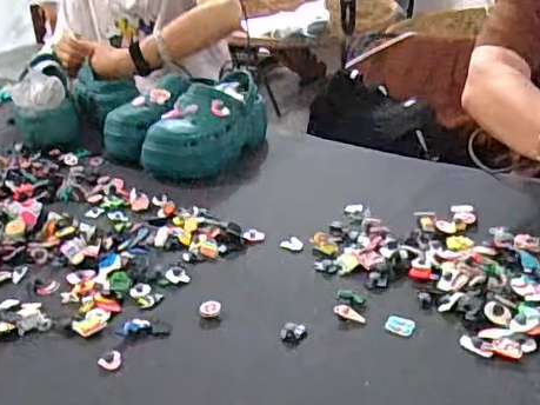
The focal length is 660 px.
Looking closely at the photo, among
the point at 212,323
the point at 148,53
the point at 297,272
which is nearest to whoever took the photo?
the point at 212,323

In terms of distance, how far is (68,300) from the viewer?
71.2cm

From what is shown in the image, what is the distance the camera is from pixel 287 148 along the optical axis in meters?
1.108

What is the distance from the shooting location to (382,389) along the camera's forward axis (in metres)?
0.590

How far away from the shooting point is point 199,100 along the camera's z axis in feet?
3.393

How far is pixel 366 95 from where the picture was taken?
177.1 centimetres

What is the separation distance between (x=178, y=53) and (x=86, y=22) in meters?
0.353

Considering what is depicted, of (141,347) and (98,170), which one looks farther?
(98,170)

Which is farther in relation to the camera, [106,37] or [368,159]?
[106,37]

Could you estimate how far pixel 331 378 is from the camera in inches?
23.75

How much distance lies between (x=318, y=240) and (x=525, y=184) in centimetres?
42.4

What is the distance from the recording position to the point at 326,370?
2.013 feet

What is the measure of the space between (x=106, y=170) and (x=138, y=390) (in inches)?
20.00

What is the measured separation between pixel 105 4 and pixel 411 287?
3.547 feet

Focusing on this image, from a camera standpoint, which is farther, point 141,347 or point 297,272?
point 297,272

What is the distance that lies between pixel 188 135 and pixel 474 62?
42.0cm

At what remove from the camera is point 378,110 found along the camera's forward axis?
177.1cm

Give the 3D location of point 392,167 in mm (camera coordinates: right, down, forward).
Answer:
(185, -53, 1006)

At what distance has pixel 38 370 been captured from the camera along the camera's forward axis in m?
0.608

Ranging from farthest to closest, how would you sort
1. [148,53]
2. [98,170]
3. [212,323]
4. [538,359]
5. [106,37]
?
[106,37] → [148,53] → [98,170] → [212,323] → [538,359]

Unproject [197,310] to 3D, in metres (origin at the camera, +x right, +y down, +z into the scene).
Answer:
(-0.077, 0.114, 0.693)

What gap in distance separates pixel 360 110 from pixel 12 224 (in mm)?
1140

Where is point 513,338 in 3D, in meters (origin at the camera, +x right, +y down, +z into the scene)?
(0.228, 0.128, 0.628)
